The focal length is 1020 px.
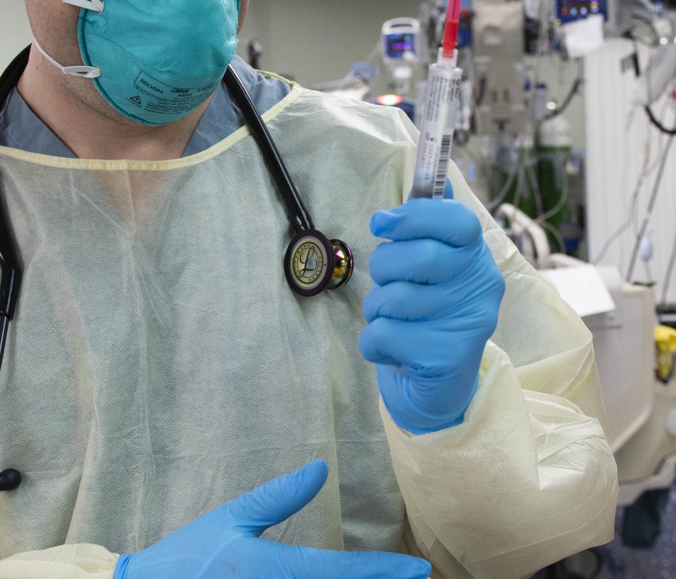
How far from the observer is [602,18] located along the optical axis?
322 centimetres

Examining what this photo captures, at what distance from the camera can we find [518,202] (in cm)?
589

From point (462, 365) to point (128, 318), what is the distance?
33 centimetres

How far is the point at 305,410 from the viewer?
3.05ft

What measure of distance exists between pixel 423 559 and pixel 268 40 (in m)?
7.00

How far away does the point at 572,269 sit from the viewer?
2307mm

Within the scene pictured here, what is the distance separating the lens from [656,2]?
3459 mm

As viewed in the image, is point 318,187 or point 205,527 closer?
point 205,527

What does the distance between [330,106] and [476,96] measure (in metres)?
3.66

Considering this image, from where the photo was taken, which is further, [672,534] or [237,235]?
[672,534]

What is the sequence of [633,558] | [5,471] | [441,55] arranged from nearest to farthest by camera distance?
[441,55] < [5,471] < [633,558]

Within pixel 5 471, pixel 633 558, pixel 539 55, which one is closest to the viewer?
pixel 5 471

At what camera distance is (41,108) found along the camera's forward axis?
1.00 metres

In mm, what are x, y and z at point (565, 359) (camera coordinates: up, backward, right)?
(-66, -966, 217)

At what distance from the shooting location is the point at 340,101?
1095 mm

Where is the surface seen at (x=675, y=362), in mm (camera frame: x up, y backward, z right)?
(-175, -2457, 819)

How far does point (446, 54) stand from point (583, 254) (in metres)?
5.75

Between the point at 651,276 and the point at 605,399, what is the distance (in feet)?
11.0

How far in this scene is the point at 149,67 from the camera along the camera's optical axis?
35.2 inches

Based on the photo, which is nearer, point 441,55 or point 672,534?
point 441,55

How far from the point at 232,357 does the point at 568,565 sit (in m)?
1.81

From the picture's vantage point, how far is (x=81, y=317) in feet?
3.00

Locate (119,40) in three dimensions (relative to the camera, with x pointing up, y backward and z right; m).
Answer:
(0.22, -0.89, -0.19)
